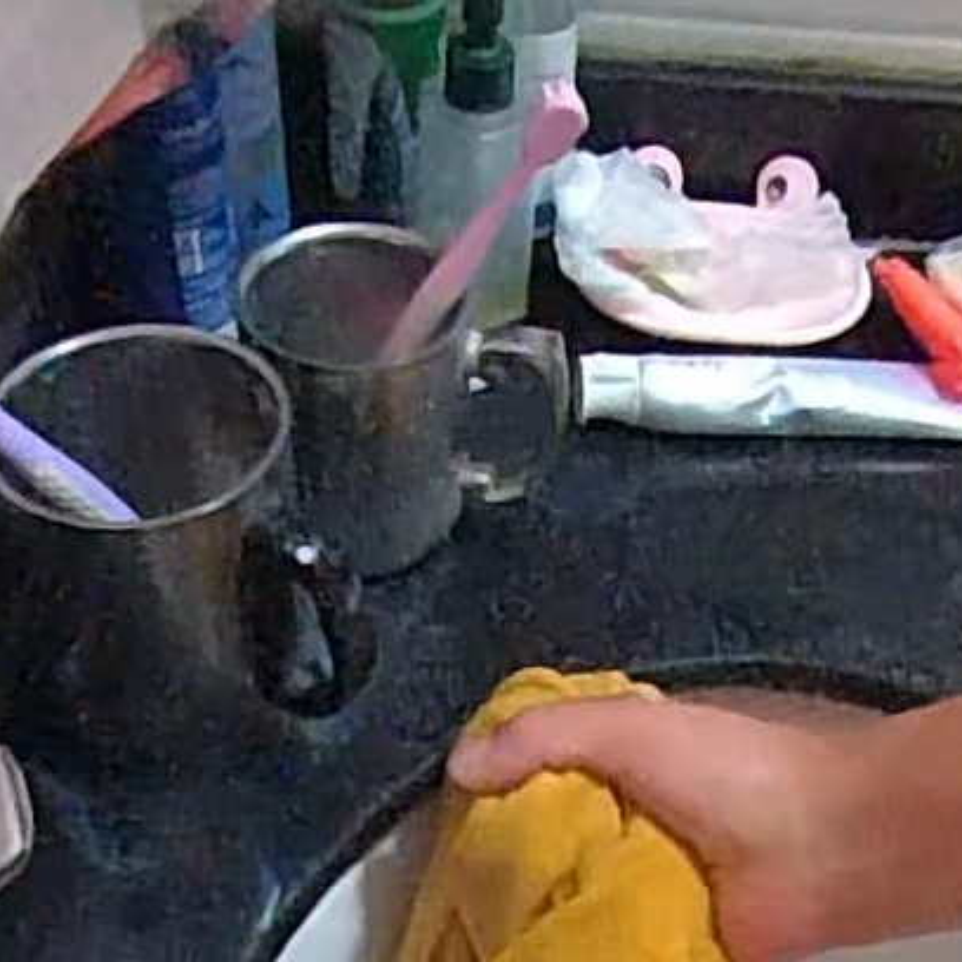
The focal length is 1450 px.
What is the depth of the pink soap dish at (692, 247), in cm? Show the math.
Opposite edges: (554, 232), (869, 257)
Real size ≈ 13.9 cm
Size in pixels = √((869 - 554)² + (257 - 232)²) = 316 px
Depth = focal length · real size / size in pixels = 1450 · 13.9 / 316 = 63.8 cm
